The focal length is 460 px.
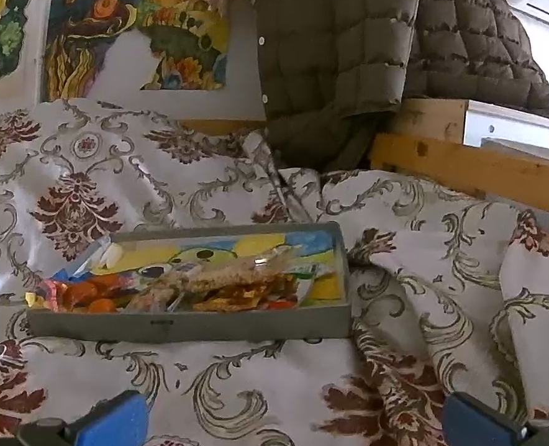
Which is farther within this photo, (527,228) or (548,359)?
(527,228)

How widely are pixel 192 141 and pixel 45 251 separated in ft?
1.319

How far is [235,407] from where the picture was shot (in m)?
0.338

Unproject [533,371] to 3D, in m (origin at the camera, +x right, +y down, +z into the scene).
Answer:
(0.177, 0.097, 0.267)

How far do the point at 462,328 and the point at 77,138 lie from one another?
78.7 cm

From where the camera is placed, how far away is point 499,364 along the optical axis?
1.022ft

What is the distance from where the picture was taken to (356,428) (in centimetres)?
30.2

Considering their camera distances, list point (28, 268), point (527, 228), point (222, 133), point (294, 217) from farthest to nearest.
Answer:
1. point (222, 133)
2. point (294, 217)
3. point (28, 268)
4. point (527, 228)

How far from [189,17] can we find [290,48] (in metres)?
0.437

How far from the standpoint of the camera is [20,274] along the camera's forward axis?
1.964ft

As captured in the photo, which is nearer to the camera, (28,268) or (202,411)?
(202,411)

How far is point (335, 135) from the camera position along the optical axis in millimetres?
906

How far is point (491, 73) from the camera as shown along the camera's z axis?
32.59 inches

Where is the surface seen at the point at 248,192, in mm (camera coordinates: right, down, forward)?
(-48, -57, 844)

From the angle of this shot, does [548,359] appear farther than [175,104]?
No

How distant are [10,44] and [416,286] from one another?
4.177ft

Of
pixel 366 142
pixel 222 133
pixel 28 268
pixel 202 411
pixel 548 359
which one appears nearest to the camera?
pixel 548 359

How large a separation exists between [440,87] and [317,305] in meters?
0.553

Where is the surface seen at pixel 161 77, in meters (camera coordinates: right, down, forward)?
(-0.320, -0.420, 1.245)

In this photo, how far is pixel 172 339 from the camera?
440mm

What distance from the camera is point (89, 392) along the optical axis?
350 millimetres

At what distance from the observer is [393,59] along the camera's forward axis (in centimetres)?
76.6

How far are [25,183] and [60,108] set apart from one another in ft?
0.886
